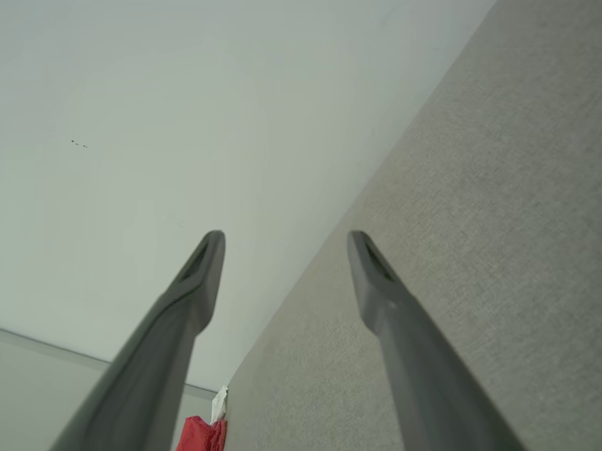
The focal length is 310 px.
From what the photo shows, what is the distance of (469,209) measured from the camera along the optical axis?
241mm

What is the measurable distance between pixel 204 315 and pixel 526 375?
0.573ft

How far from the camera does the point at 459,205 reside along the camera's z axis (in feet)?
0.828

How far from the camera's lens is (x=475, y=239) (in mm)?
225

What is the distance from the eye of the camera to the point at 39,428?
0.785 m

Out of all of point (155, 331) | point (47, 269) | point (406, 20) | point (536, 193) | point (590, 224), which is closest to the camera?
point (155, 331)

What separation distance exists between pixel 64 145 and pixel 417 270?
72.6cm

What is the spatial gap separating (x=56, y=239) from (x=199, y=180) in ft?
1.443

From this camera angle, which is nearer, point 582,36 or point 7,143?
point 582,36

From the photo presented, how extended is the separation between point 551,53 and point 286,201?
1.639ft

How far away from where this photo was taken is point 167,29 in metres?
0.503

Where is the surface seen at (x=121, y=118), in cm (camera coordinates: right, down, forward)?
(-35.8, -21.6, 58.2)

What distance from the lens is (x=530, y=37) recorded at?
261mm

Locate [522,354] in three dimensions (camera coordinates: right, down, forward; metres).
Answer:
(0.120, 0.070, 0.169)

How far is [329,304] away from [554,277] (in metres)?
0.247

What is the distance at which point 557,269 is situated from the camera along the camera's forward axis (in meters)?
0.170

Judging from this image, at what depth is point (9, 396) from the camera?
2.630 feet

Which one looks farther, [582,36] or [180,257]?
[180,257]

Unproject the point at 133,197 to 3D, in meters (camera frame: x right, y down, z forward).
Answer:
(-0.384, -0.064, 0.673)

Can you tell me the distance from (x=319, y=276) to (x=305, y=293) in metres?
0.044

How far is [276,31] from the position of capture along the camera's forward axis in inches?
19.89

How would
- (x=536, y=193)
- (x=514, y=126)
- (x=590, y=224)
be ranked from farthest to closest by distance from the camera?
1. (x=514, y=126)
2. (x=536, y=193)
3. (x=590, y=224)

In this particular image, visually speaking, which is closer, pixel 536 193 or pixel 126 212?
pixel 536 193
